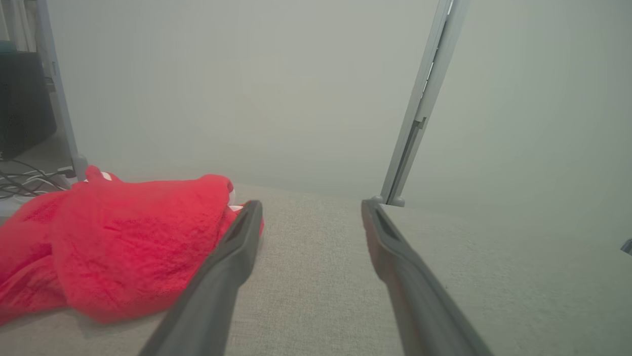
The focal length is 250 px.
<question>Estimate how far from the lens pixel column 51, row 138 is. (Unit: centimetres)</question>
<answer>Pixel column 51, row 138 sits about 127.5 centimetres away.</answer>
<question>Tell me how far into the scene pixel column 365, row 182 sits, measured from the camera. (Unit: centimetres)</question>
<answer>Pixel column 365, row 182 sits about 76.3 centimetres away.</answer>
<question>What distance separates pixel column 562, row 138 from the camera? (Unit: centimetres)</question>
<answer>70.3 centimetres, roughly.</answer>
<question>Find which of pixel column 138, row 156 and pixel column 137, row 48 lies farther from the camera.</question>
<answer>Pixel column 138, row 156 is the farther one.</answer>
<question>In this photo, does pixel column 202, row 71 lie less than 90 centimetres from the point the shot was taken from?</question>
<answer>yes</answer>
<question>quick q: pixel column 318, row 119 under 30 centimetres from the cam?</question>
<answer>no</answer>
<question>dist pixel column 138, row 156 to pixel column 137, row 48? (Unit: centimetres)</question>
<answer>roughly 29.5 centimetres</answer>
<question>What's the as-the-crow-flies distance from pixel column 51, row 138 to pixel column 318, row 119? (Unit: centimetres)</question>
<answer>Just about 157.5 centimetres.</answer>
